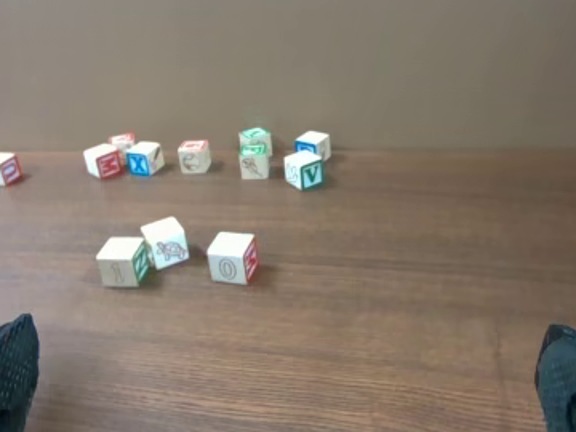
Input: Which do the jaws come closer to, the green-and-white cube located at (304, 165) or the lettered cube located at (162, 232)?
Output: The lettered cube.
